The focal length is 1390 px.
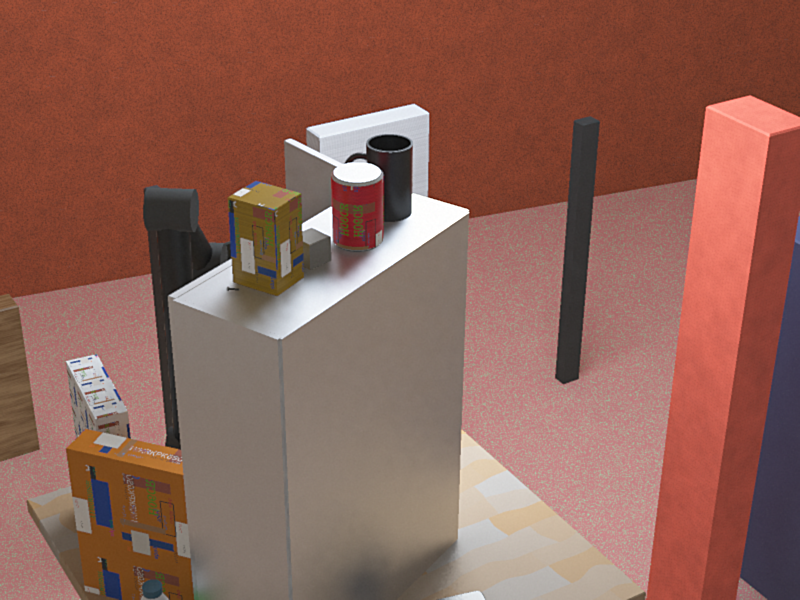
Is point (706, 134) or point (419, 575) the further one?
point (706, 134)

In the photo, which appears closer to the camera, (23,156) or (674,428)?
(674,428)

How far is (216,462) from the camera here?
195.4 cm

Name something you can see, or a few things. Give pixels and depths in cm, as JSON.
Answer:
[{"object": "box", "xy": [266, 237], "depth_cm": 183.6}, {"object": "block", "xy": [316, 248], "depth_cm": 193.1}]

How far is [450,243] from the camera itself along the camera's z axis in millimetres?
2084

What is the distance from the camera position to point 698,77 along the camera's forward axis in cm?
560.2

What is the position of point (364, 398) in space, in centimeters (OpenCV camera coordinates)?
(-5.1, 14.2, 199.9)

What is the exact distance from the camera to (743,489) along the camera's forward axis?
3.192 metres

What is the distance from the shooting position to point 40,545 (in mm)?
3739

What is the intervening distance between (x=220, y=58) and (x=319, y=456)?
308.8cm

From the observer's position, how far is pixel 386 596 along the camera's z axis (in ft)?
7.361

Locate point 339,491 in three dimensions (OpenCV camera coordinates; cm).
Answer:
(-8.8, 27.8, 201.5)

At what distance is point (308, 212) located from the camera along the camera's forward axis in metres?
2.357

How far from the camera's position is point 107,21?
15.053ft

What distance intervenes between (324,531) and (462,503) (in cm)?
53.9

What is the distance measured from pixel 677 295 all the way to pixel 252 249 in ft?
10.919

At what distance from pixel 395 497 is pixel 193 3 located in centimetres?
290.4

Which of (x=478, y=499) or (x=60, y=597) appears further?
(x=60, y=597)
